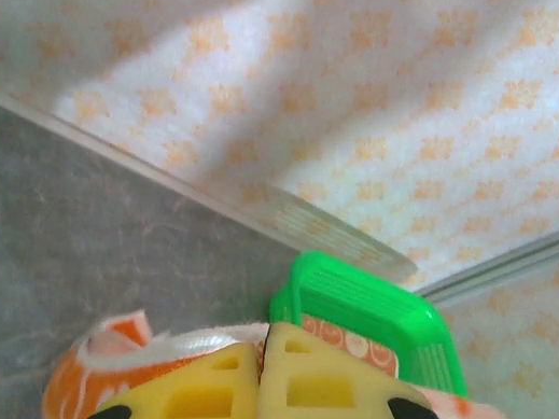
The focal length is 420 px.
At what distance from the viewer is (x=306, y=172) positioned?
0.67 m

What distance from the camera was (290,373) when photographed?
74 millimetres

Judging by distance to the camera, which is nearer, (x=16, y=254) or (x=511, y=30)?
(x=16, y=254)

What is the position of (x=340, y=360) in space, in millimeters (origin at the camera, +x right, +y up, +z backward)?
(11, -27, -78)

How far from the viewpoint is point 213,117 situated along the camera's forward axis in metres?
0.58

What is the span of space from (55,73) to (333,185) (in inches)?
17.02

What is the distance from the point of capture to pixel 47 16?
462 mm

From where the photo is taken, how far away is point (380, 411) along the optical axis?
0.06 metres

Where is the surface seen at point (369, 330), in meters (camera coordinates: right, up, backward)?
(0.160, -0.213, -0.767)

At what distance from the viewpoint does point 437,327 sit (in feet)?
2.53

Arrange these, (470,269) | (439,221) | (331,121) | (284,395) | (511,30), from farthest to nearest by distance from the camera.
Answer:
(470,269) > (439,221) > (331,121) > (511,30) > (284,395)

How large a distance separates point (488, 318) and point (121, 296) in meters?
0.69

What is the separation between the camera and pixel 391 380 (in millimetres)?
71

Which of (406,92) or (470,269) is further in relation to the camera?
(470,269)

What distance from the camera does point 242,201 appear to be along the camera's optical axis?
719mm

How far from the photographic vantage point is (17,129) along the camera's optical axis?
509mm

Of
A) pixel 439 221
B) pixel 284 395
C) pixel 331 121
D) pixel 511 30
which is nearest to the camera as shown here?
pixel 284 395

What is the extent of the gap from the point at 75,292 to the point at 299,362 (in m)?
0.46

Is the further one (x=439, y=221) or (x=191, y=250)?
(x=439, y=221)

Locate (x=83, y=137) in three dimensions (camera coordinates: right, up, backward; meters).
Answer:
(-0.275, 0.101, -0.575)

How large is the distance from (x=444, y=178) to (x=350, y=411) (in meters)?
0.67

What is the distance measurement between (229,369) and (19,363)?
0.42 meters

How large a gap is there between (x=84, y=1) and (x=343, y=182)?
0.44 meters
